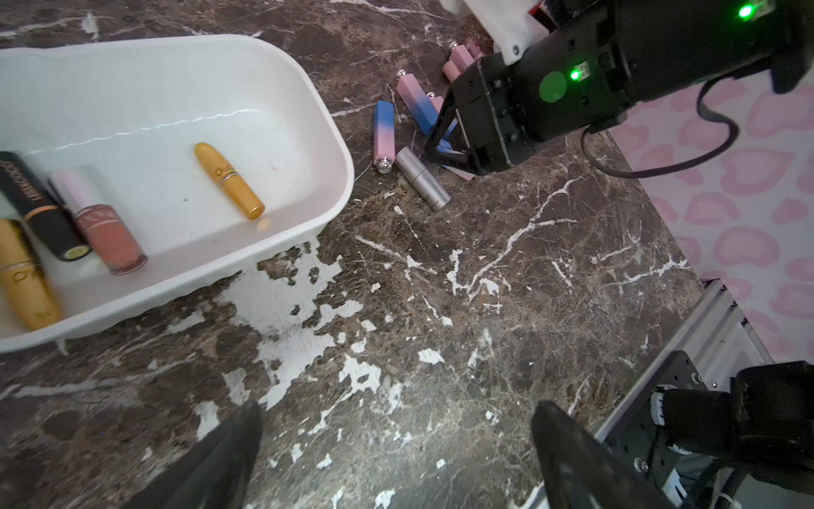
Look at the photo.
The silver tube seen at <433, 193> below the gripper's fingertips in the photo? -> No.
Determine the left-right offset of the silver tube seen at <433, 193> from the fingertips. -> About 3.8 cm right, I think.
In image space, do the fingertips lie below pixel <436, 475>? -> No.
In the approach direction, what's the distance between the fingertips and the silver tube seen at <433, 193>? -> 24.5 cm from the fingertips.
